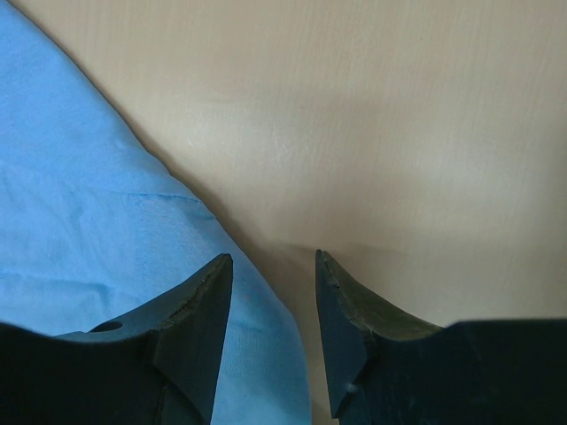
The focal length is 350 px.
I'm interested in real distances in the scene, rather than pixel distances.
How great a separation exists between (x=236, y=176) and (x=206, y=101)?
0.133 ft

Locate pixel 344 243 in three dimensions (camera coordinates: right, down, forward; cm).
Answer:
(2.8, 1.3, 16.9)

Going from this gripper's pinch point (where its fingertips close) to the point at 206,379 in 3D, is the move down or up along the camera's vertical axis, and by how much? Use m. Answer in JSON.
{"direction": "down", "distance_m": 0.027}

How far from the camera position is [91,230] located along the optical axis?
194mm

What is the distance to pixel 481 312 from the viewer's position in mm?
159

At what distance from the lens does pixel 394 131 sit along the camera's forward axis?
0.16 metres

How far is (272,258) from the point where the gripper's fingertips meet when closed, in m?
0.03

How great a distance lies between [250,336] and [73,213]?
0.12m

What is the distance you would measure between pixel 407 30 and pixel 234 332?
0.517ft

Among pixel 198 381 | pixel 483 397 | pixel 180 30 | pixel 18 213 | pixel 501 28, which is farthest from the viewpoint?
pixel 18 213

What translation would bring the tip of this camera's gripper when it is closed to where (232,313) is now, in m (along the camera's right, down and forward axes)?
(-0.020, 0.028, 0.018)

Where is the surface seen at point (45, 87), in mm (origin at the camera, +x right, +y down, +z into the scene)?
(-129, -69, 187)

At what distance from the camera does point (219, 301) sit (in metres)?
0.11

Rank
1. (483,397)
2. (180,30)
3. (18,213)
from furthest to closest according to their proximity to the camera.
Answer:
(18,213)
(180,30)
(483,397)

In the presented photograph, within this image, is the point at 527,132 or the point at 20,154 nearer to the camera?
the point at 527,132

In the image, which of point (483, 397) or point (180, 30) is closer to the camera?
point (483, 397)

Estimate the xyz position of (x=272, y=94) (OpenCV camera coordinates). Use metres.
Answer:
(-0.006, -0.057, 0.166)

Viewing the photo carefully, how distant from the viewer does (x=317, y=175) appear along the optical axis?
0.548 ft

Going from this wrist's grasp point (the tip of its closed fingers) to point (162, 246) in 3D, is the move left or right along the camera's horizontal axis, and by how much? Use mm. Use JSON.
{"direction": "left", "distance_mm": 59}

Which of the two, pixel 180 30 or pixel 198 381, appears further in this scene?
pixel 180 30

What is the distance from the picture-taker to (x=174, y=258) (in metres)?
0.18

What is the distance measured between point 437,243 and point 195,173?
12.3cm

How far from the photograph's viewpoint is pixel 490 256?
15.4 cm

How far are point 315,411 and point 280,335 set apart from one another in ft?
0.19

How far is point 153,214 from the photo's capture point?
17.9 centimetres

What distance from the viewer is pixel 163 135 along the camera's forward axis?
0.601 ft

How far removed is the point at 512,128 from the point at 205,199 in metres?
0.14
